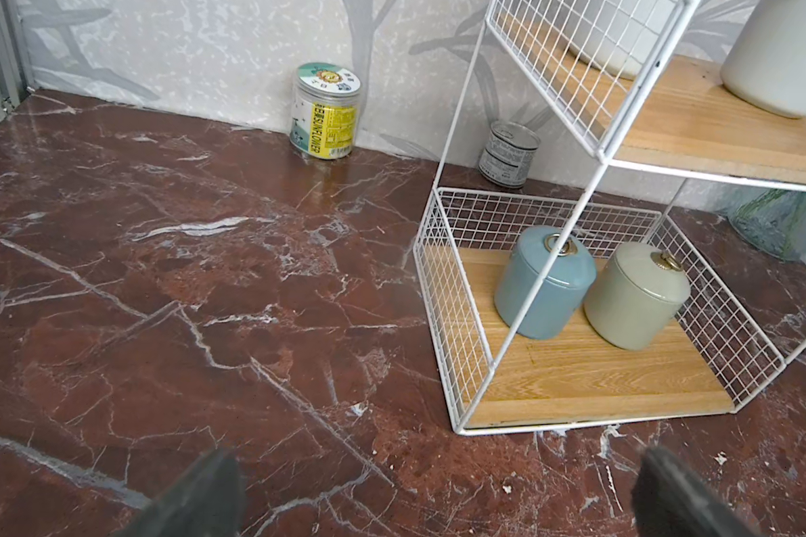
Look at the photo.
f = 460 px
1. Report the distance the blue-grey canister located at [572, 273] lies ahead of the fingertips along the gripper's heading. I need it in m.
0.270 metres
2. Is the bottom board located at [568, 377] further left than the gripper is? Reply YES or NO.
NO
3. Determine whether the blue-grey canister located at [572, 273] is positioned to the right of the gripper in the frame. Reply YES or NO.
YES
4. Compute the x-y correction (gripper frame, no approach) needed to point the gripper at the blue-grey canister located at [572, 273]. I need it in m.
right by 0.119 metres / down by 0.135 metres
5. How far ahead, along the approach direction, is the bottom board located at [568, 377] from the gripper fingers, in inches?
9.7 inches
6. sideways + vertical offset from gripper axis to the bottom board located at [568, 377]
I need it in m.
right by 0.121 metres / down by 0.225 metres
